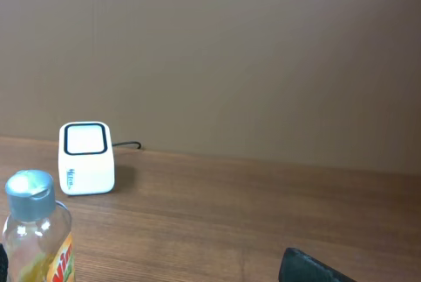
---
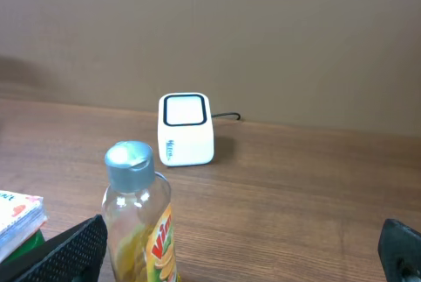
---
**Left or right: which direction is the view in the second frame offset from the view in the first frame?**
left

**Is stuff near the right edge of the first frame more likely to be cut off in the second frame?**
yes

